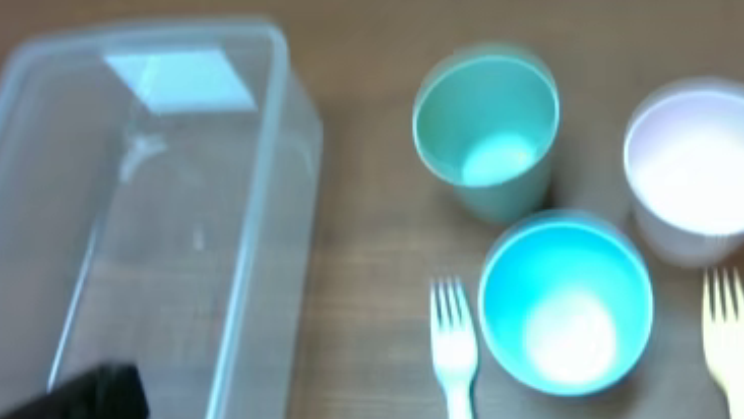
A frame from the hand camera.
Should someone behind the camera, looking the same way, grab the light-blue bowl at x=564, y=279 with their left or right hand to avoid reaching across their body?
right
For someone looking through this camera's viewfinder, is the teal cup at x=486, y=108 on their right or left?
right
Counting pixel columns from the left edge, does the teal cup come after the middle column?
yes
